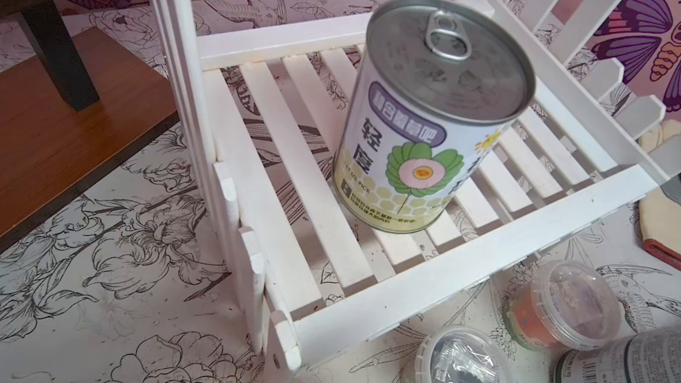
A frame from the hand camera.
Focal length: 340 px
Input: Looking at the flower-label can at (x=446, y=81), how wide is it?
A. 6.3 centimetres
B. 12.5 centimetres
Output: A
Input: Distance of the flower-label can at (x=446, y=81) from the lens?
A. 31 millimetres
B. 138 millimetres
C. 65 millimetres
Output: B
